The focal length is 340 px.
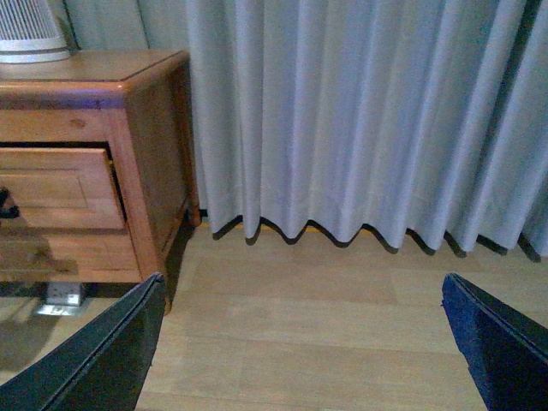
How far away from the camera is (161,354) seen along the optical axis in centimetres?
68.9

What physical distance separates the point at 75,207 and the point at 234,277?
1.366 ft

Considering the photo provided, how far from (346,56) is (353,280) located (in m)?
0.536

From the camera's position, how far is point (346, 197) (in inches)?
34.92

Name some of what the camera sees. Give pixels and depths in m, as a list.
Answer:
- drawer (60, 189): 0.566 m

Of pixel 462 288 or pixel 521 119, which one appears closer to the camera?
pixel 462 288

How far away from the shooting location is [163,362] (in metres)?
0.675

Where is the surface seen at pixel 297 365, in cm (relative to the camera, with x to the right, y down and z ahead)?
(4.6, 30.7, 67.0)

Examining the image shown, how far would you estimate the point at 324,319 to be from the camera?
768mm

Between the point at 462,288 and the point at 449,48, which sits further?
the point at 449,48

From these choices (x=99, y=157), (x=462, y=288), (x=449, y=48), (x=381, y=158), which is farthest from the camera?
(x=381, y=158)

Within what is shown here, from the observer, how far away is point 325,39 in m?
0.714

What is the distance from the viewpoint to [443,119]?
799mm

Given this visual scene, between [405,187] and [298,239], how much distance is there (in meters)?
0.337

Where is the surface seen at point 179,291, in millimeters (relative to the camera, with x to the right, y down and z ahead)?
(-231, 199, 828)

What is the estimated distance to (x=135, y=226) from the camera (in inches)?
24.03

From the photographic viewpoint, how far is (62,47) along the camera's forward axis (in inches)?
26.94

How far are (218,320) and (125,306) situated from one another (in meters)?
0.718
